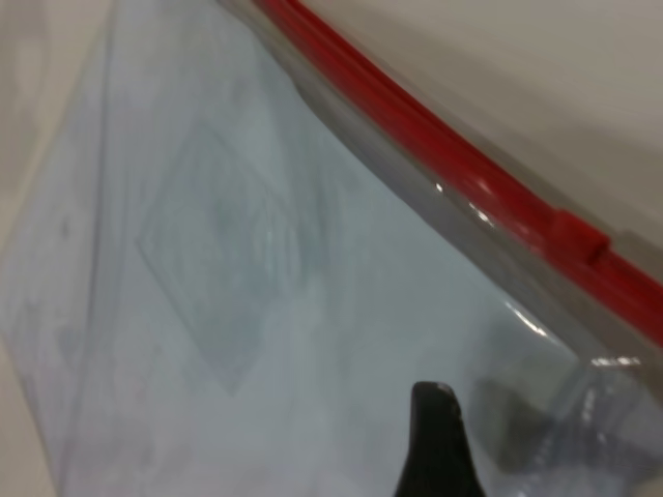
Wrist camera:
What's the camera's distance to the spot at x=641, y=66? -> 14.6 centimetres
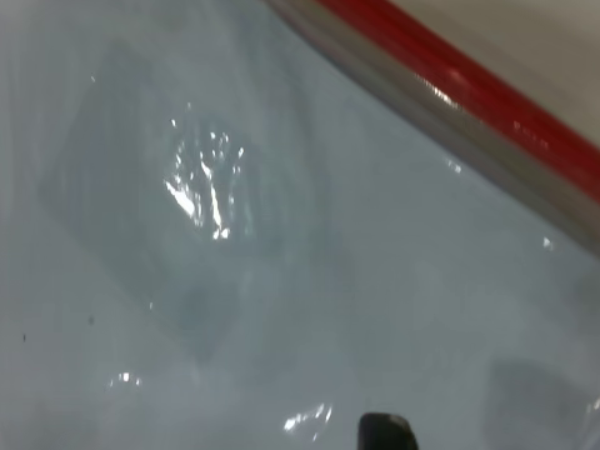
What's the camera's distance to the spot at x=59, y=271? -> 27.4 centimetres
